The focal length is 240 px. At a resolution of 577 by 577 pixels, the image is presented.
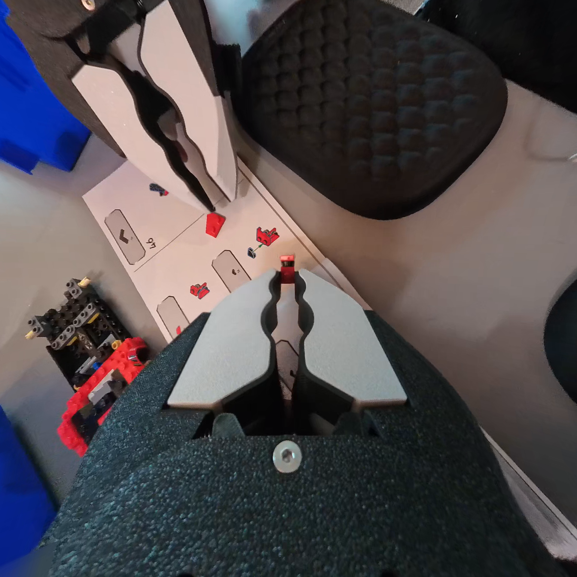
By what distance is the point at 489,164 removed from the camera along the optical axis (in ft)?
0.505

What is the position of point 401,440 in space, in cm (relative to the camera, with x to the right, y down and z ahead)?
(2.6, 3.5, 5.5)

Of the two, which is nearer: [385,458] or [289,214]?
[385,458]

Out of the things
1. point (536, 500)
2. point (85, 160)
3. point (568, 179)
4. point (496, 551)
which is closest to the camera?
point (496, 551)

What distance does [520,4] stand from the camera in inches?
5.62

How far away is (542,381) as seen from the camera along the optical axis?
0.428 ft

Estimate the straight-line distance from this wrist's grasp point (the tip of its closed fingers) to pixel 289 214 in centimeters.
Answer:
5.6

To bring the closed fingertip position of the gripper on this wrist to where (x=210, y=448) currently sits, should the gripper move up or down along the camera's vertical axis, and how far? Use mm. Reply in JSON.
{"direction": "down", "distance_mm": 43}

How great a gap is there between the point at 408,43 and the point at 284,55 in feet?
0.275

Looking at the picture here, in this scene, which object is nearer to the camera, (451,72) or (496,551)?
(496,551)

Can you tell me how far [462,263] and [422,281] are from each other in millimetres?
25

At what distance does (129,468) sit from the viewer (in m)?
0.052

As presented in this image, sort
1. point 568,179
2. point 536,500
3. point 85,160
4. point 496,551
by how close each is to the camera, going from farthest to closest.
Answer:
point 85,160 > point 568,179 > point 536,500 > point 496,551

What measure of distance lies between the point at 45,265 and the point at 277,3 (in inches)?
12.12

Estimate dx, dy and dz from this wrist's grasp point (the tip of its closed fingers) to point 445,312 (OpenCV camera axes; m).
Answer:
(0.095, 0.023, 0.001)

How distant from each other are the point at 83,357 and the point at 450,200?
28.9cm

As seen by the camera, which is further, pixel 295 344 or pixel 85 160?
pixel 85 160

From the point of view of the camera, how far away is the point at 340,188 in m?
0.158

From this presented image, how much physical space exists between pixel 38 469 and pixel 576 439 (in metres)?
0.347

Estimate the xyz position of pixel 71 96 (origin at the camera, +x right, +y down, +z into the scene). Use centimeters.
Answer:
(-11.8, -10.5, 13.2)

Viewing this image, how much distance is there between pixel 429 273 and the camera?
5.94 inches

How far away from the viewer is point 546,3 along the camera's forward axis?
0.135m

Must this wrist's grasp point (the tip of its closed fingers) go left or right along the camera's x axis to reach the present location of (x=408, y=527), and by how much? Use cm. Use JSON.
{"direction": "right", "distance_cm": 2.1}

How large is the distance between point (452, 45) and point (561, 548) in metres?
0.283

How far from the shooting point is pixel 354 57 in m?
0.165

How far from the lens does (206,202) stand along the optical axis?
0.164 meters

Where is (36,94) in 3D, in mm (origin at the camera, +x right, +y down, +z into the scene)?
(-198, -152, 190)
